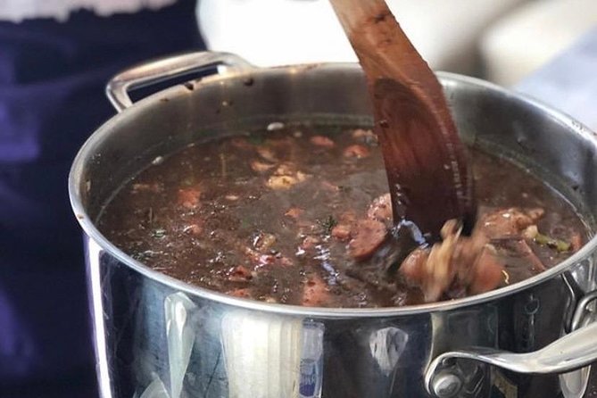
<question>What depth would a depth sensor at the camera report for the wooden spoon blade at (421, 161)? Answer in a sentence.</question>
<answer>I'd say 78.9 cm.</answer>
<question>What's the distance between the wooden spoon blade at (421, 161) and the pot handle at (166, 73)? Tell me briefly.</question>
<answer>~19.2 cm</answer>
